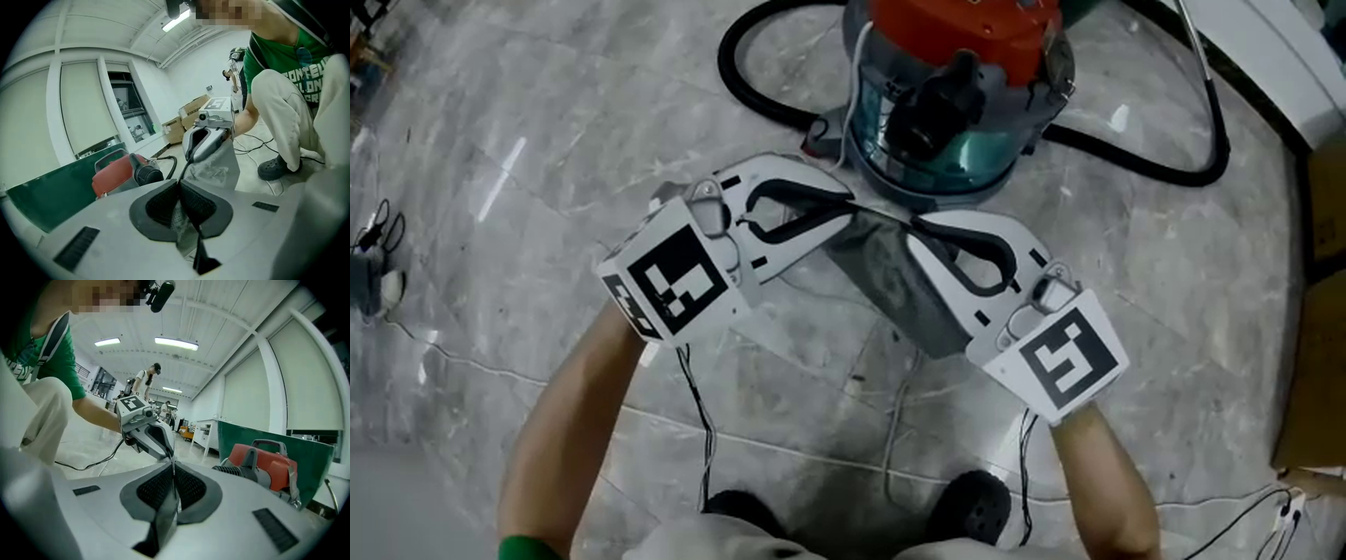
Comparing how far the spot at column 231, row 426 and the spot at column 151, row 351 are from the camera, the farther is the spot at column 151, row 351.
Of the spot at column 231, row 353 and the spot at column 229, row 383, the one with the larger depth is the spot at column 229, row 383.
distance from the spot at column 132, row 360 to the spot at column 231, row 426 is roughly 4.4 metres
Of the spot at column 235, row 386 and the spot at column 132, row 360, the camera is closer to the spot at column 235, row 386.
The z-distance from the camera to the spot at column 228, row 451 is 0.7 metres.
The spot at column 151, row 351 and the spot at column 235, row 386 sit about 3.1 metres from each other.
